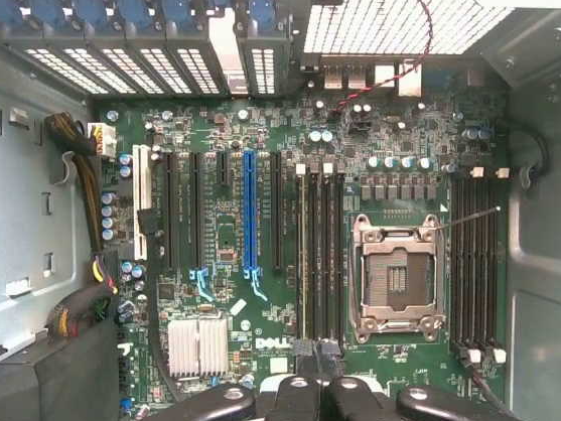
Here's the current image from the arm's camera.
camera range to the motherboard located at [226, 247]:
31.3 cm
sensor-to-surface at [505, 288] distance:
31.4 cm
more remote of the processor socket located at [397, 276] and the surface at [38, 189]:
the processor socket located at [397, 276]
